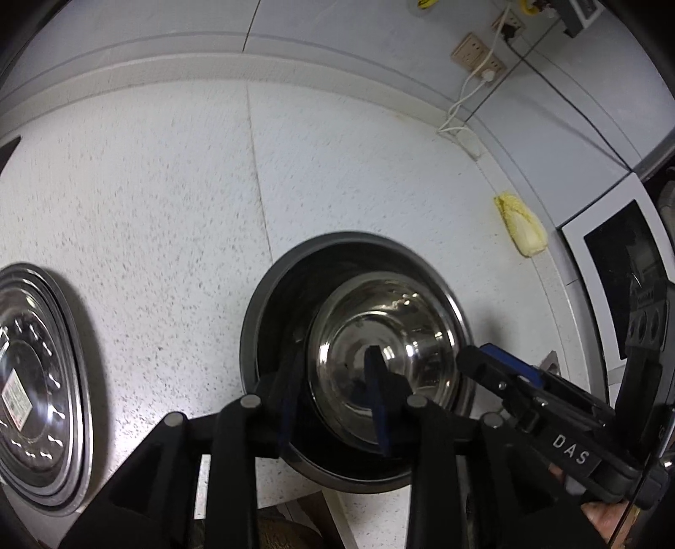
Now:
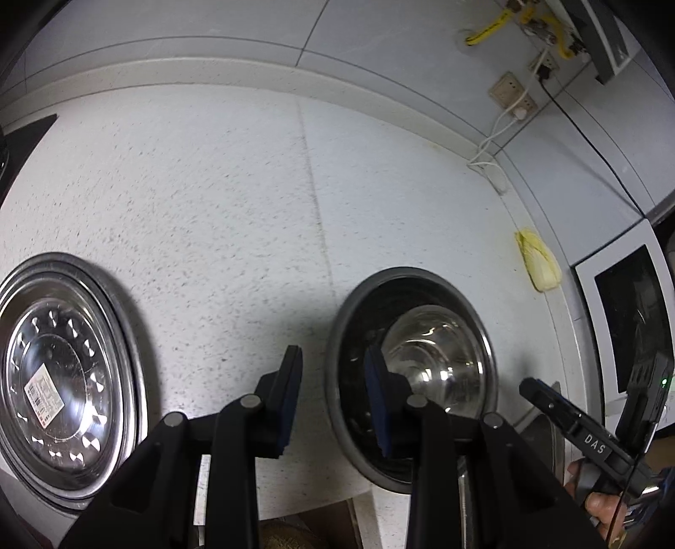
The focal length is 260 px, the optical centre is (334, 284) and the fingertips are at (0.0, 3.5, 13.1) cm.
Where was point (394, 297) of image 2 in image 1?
[341, 267]
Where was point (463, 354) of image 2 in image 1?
[430, 326]
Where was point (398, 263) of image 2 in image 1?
[345, 230]
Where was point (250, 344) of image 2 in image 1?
[185, 331]
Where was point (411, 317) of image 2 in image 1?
[361, 287]
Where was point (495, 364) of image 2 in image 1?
[470, 335]
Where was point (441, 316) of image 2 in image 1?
[397, 285]
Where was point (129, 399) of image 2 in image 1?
[76, 394]
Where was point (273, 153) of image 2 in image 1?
[216, 137]
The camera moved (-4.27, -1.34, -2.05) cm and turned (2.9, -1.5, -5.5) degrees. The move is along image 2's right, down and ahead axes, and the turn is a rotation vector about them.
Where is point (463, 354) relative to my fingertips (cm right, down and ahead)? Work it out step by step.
Same point in image 1: (430, 326)
Lens distortion: too large to triangulate
Depth ≈ 21.8 cm
Right of the camera ≈ 12.3 cm
Down from the camera ≈ 6.6 cm
Offset = (right, down, depth) − fingertips = (12.3, 6.6, 21.8) − (0.0, 3.5, 13.1) = (12.3, 3.1, 8.7) cm
Would the fingertips close on that exact spot? no
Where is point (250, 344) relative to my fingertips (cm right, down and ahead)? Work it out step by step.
Same point in image 1: (185, 331)
Lens distortion: too large to triangulate
Depth ≈ 18.4 cm
Right of the camera ≈ -6.3 cm
Down from the camera ≈ 4.5 cm
Offset = (right, down, depth) − fingertips = (-6.3, 4.5, 18.4) − (0.0, 3.5, 13.1) = (-6.3, 1.0, 5.3) cm
Would the fingertips close on that exact spot? no
